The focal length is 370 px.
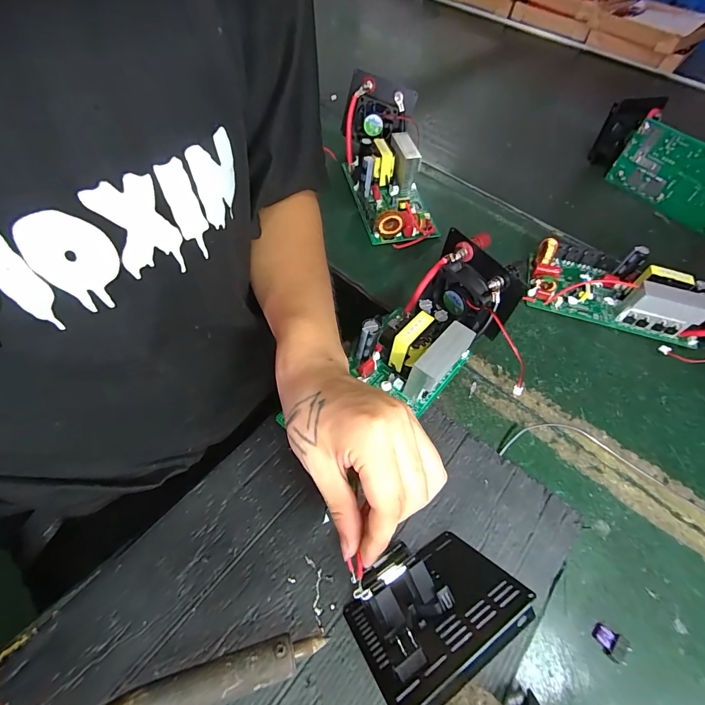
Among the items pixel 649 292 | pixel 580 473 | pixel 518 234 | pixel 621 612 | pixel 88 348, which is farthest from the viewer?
pixel 518 234

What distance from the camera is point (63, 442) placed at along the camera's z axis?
0.778ft

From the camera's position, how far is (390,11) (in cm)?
126.2

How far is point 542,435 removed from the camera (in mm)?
344

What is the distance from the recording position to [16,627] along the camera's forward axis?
0.365 m

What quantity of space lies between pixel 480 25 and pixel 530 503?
1.479m

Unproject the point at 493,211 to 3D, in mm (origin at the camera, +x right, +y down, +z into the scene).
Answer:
(207, -206, 538)

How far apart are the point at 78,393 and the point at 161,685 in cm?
16.2

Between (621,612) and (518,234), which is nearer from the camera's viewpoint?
(621,612)

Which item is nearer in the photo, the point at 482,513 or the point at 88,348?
the point at 88,348

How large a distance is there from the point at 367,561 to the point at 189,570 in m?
0.140

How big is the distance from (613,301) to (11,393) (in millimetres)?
548

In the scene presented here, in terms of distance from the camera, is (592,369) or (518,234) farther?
(518,234)

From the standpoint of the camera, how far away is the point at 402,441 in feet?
0.733

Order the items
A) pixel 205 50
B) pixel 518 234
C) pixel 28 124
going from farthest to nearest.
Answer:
pixel 518 234 > pixel 205 50 > pixel 28 124

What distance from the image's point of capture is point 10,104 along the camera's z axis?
134 mm

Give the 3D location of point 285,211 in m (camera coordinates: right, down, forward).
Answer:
(-0.060, -0.127, 0.333)

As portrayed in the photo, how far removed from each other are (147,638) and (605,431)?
1.342 feet

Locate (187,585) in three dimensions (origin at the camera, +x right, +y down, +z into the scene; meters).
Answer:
(-0.119, 0.168, 0.265)

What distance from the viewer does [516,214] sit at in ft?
1.759

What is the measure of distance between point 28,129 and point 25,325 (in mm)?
93

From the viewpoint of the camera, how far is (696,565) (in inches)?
11.41

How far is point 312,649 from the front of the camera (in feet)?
0.684
